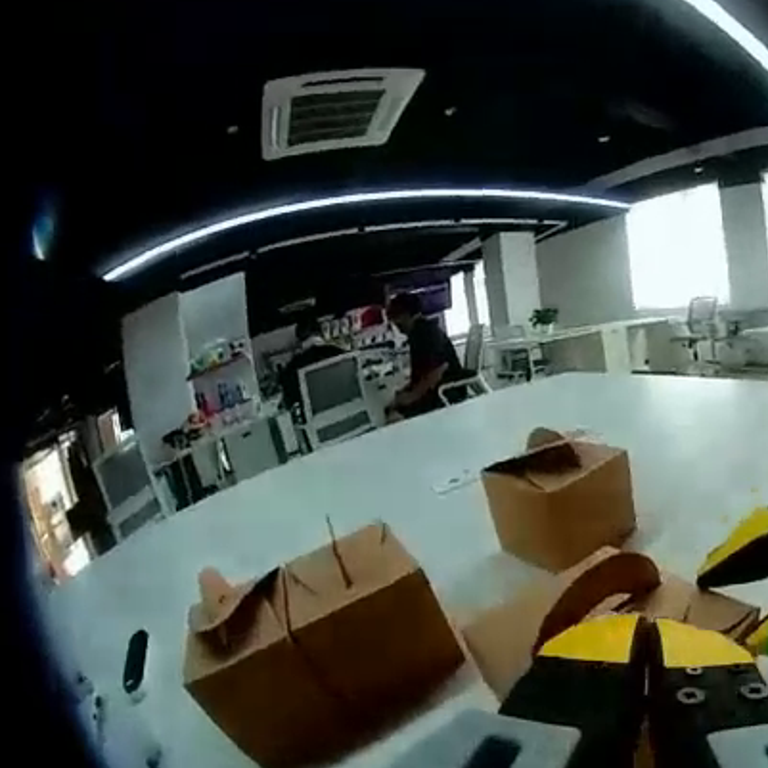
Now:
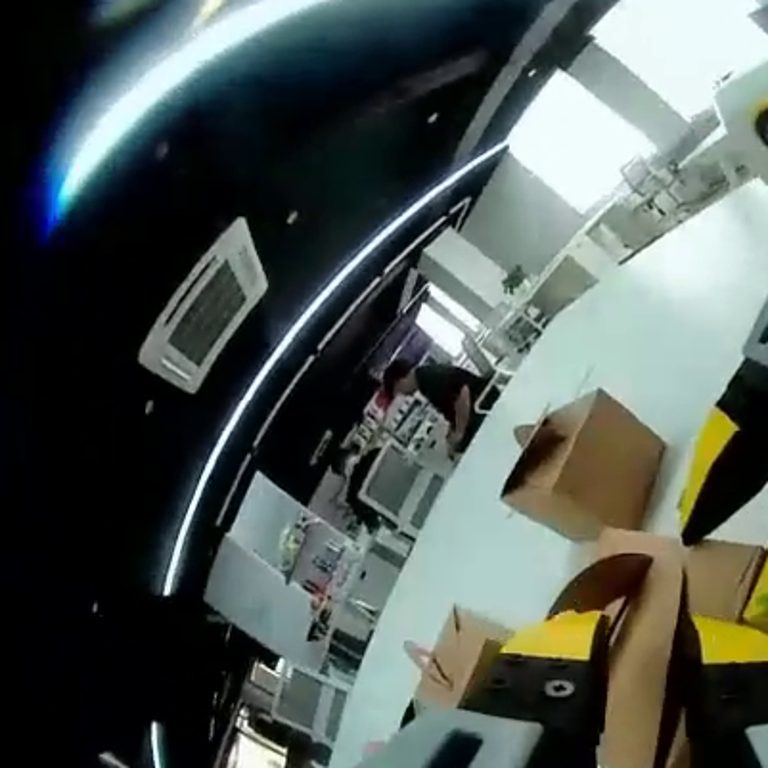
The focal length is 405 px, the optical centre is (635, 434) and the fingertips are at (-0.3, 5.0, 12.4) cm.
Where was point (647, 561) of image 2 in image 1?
[657, 582]
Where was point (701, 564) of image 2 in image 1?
[702, 603]
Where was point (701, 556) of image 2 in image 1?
[704, 598]
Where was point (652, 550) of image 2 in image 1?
[664, 577]
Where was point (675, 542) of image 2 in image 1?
[682, 580]
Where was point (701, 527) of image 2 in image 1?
[714, 580]
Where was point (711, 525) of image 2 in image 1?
[722, 582]
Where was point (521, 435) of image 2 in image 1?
[540, 437]
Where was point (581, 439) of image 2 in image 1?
[592, 474]
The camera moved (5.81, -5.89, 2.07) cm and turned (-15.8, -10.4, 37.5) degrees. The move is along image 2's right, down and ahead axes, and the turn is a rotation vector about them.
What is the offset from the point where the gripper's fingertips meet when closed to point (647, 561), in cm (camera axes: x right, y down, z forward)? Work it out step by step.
Match in image 1: (657, 582)
Lens distortion: small
Corrected for the turn = (657, 582) rotated by (15.8, 10.4, -37.5) degrees = (776, 409)
Parallax in y = 409 - 561 = -152 px
Pixels from centre = 409 - 434 = -25 px
Depth = (focal length * move down - pixels from centre * move ahead) / parallax = (405 * (-5.89) - (-25) * 2.07) / (-152) = (-2385.45 - (-51.75)) / (-152) = -2333.7 / (-152) = 15.4 cm
Right of the camera ≈ 0.5 cm
Down from the camera ≈ 5.0 cm
From the fingertips = (right, down, depth) - fingertips = (0.5, 5.0, 15.4) - (-0.3, 5.0, 12.4) = (0.8, 0.0, 3.0) cm
Is that point where the fingertips would close? no
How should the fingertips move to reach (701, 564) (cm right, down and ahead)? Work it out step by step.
Match in image 1: (702, 603)
Lens distortion: small
Corrected for the turn = (702, 603) rotated by (15.8, 10.4, -37.5) degrees = (827, 398)
Parallax in y = 398 - 564 = -166 px
Pixels from centre = 398 - 434 = -36 px
Depth = (focal length * move down - pixels from centre * move ahead) / parallax = (405 * (-5.89) - (-36) * 2.07) / (-166) = (-2385.45 - (-74.52)) / (-166) = -2310.93 / (-166) = 13.9 cm
Right of the camera ≈ 2.4 cm
Down from the camera ≈ 4.7 cm
From the fingertips = (right, down, depth) - fingertips = (2.4, 4.7, 13.9) - (-0.3, 5.0, 12.4) = (2.7, -0.3, 1.5) cm
Is that point where the fingertips would close? no
